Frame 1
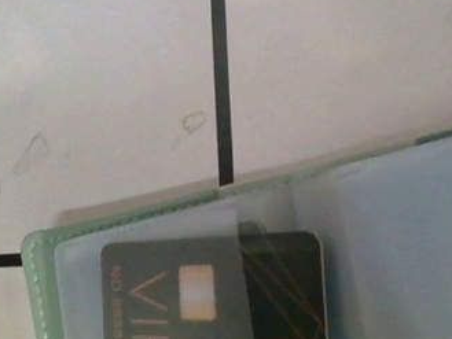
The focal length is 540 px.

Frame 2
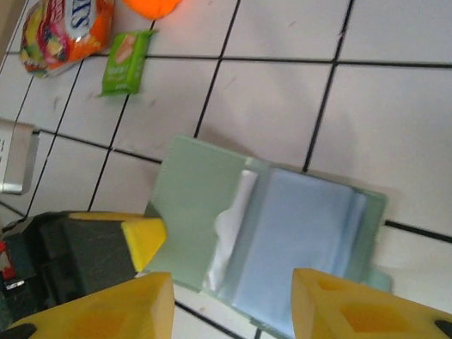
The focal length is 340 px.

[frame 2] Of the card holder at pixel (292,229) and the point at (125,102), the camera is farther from the point at (125,102).
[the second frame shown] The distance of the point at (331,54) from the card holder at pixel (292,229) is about 0.127 meters.
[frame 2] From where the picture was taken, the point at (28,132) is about 0.193 meters away.
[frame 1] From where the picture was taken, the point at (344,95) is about 0.110 meters away.
